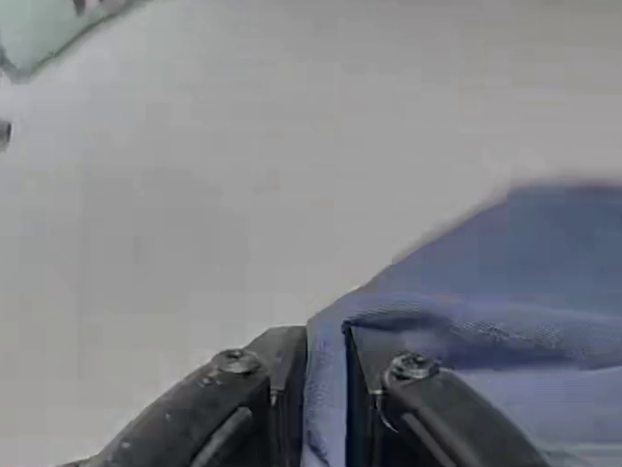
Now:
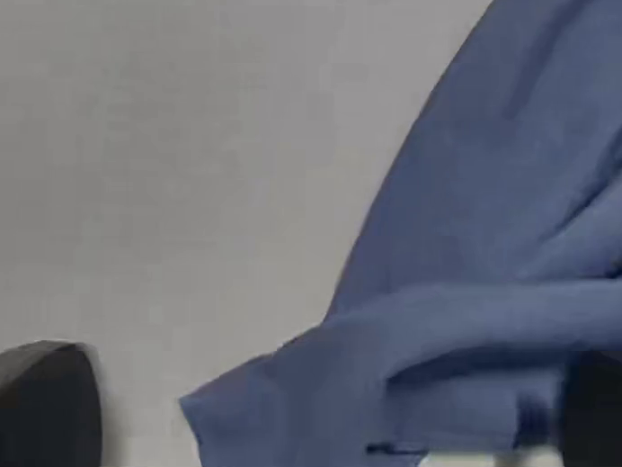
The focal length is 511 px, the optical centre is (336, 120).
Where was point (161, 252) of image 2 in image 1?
out of view
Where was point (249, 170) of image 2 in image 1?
out of view
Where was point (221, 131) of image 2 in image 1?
out of view
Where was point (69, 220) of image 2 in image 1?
out of view
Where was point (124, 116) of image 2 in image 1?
out of view
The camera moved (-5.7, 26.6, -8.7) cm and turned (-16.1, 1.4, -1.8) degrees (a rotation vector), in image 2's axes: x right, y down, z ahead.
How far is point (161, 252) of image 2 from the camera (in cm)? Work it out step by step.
In image 1: out of view, so can't triangulate
Depth by eye ~ 15.2 cm
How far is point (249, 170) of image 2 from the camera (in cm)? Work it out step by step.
In image 1: out of view, so can't triangulate
Depth by eye ~ 17.4 cm
